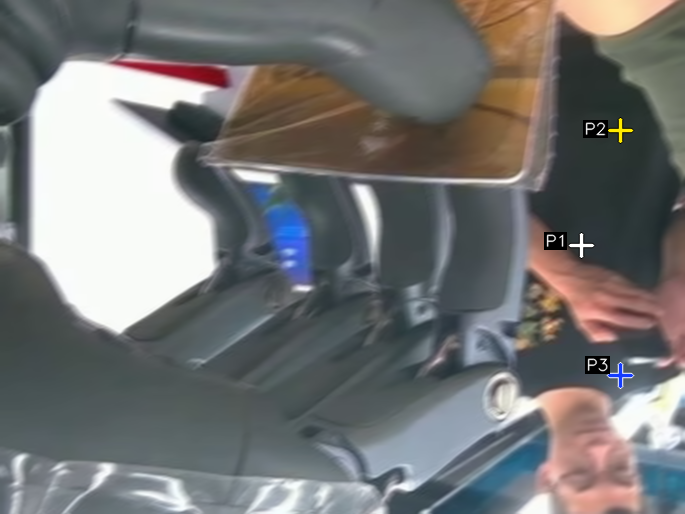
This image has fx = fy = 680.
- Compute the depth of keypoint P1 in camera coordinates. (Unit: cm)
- Its depth is about 114.0 centimetres.
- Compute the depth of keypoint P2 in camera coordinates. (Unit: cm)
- Its depth is about 107.4 centimetres.
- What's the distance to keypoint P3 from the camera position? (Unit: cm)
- Roughly 114.0 centimetres from the viewpoint.
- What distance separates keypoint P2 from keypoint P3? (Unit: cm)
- Roughly 42.9 centimetres.
